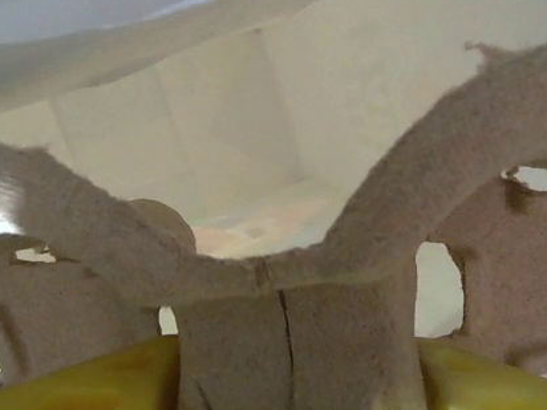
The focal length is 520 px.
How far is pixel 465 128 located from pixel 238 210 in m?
0.298

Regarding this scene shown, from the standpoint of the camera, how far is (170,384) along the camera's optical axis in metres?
0.077

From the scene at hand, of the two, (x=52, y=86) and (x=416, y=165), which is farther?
(x=52, y=86)

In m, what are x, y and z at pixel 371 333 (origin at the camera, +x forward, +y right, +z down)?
(0.070, 0.013, 0.017)

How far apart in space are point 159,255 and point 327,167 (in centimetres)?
31.6

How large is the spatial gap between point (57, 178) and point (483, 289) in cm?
7.2

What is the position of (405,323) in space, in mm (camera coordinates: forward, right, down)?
(71, 18, 16)

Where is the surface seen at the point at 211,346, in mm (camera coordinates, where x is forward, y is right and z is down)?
(71, -8, 19)

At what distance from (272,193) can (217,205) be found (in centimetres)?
4.0

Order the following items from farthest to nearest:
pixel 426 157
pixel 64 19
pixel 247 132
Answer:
pixel 247 132 → pixel 64 19 → pixel 426 157

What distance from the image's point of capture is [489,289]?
92 millimetres

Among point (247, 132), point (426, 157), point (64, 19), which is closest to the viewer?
point (426, 157)

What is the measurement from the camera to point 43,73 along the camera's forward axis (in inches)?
11.72

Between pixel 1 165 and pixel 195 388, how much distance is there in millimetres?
38

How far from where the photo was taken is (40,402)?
71 mm

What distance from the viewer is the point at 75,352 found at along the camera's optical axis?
0.098 m

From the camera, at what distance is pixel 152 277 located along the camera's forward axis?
6.7 centimetres

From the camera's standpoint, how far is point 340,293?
0.230 ft

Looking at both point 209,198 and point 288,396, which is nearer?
point 288,396

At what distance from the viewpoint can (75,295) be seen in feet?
0.323

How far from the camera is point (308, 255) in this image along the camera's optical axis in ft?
0.218

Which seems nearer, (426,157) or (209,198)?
(426,157)
